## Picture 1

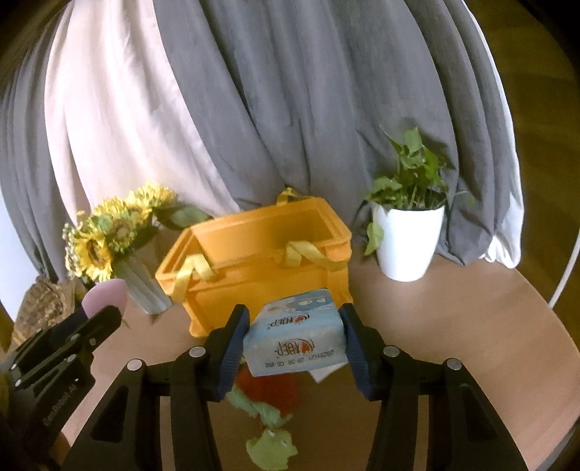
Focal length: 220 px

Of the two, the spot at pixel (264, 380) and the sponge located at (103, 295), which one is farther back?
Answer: The spot at pixel (264, 380)
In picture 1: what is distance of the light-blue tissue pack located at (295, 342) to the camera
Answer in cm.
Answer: 9.3 cm
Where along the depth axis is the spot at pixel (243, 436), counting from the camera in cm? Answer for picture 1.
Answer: 19.8 cm
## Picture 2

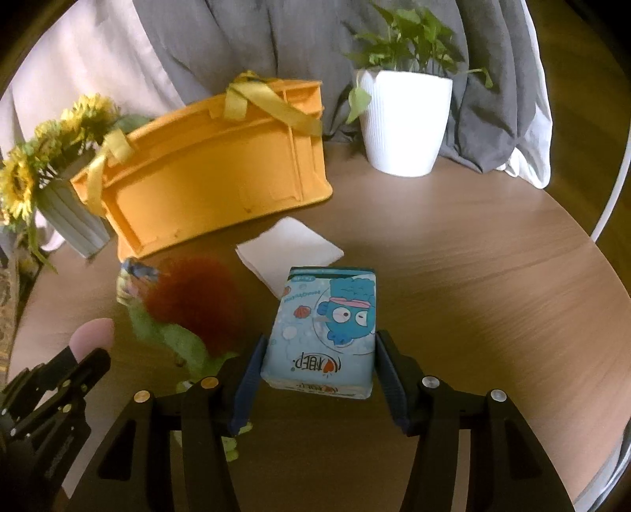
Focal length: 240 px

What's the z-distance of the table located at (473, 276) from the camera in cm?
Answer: 19.2 cm
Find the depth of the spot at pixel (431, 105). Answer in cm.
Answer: 22.2 cm
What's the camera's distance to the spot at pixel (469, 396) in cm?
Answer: 6.6 cm
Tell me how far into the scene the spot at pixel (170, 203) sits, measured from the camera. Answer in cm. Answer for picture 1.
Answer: 42.1 cm
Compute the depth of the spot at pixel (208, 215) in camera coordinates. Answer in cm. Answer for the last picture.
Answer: 25.1 cm
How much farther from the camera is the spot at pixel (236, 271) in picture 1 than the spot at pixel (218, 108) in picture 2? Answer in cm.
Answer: 12.7 cm
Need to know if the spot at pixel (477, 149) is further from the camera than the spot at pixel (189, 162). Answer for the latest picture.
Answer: Yes
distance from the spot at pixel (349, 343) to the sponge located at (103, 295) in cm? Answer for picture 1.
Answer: 16.8 cm
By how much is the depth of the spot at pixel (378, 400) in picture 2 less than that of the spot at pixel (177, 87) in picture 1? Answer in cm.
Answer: 22.7 cm
